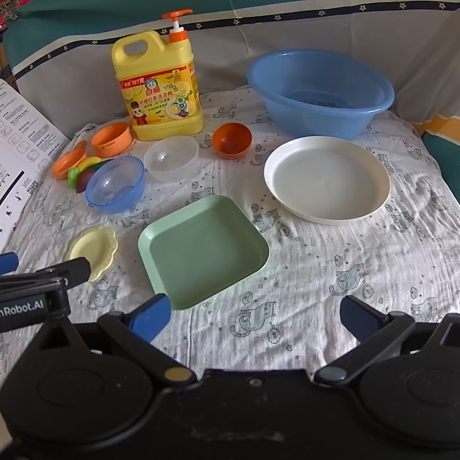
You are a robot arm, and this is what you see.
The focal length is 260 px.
[request] If the yellow detergent jug located at 157,84 stays put, which way does the small orange bowl located at 232,140 go to reach it, right or left?
[reply] Left.
[request] In the wrist camera image, does the green square plate located at 203,249 need to be moved right or left to be at the small yellow scalloped plate located at 93,249?
[reply] Left.
[request] Which direction, right or left, gets the green square plate located at 203,249 over to the round white plate located at 328,180?
[reply] Right.
[request] Relative to the green square plate located at 203,249, how far left/right, up/down and forward/back is the large blue basin located at 318,94, using the camera's directions? Round it.
[reply] Right 21 centimetres, up 34 centimetres, forward 21 centimetres.
[request] If the robot picked up the large blue basin located at 318,94 and carried it to the small yellow scalloped plate located at 93,249, would that object end up farther from the camera or closer to it than where it started?
[reply] Closer.
[request] If the robot picked up the small orange bowl located at 232,140, which horizontal direction would it need to carry it to reach the blue bowl located at 115,183?
[reply] Left.
